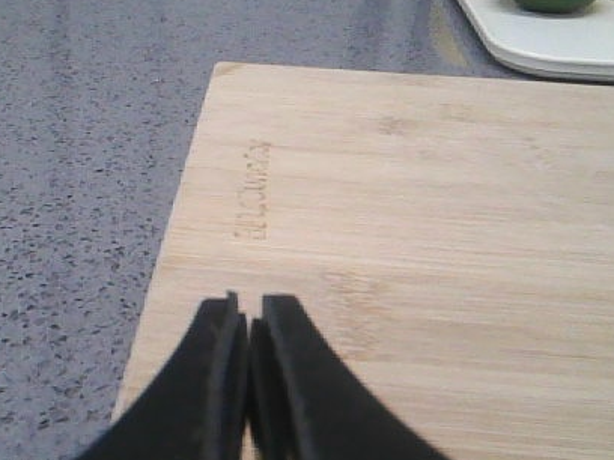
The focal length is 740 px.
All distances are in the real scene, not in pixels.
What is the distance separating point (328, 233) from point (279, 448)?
144mm

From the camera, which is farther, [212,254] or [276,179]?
[276,179]

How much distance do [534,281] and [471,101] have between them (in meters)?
0.135

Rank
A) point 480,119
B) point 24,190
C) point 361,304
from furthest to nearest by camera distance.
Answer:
1. point 480,119
2. point 24,190
3. point 361,304

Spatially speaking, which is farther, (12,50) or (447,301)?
(12,50)

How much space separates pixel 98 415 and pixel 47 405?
14 mm

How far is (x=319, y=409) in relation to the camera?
8.4 cm

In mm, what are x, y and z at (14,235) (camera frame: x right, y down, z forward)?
(-99, 2, 245)

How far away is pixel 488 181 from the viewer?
0.274m

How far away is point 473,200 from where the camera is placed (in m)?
0.261

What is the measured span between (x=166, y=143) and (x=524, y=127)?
15.2cm

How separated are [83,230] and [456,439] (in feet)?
0.468

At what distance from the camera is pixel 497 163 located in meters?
0.287

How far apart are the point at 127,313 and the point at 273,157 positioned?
8.8cm

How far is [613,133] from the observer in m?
0.321

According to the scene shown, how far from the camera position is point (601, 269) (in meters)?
0.233

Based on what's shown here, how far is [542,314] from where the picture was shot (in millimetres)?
211

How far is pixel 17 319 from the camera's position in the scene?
210mm

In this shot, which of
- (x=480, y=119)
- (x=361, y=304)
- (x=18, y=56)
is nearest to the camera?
(x=361, y=304)

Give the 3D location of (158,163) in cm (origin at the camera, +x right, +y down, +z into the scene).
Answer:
(-6.0, -2.7, 29.6)

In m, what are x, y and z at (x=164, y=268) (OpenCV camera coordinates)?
(-0.041, 0.011, 0.211)

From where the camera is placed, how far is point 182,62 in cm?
39.7

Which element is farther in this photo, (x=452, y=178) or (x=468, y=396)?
(x=452, y=178)
